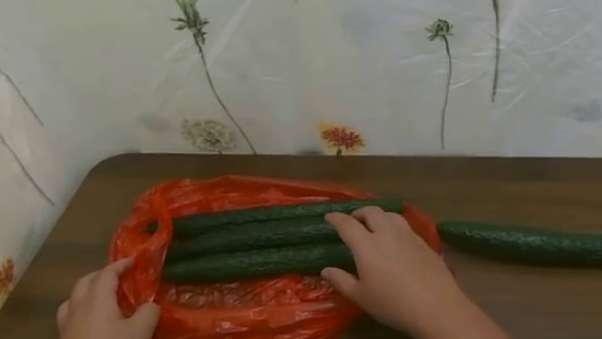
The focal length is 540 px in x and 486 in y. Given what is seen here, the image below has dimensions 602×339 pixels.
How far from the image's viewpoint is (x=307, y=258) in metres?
0.611

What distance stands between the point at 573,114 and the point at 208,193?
48.5 centimetres

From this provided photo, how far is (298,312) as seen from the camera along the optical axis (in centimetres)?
57.1

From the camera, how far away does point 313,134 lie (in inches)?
29.87

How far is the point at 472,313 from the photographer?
0.460 metres

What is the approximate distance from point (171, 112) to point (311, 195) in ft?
0.736

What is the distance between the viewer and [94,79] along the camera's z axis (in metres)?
0.682

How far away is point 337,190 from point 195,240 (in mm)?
183

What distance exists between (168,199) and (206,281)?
0.117 metres

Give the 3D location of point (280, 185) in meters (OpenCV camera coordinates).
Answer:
(-0.024, 0.021, 0.709)

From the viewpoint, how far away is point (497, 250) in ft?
2.000

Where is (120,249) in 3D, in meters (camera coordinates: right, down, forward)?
(-0.202, 0.097, 0.664)

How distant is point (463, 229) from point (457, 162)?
175 millimetres

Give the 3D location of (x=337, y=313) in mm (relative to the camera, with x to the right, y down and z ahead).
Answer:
(39, 160, 576)

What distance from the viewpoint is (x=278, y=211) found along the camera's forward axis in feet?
2.179

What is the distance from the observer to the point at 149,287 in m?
0.624

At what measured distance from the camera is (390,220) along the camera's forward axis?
552 mm
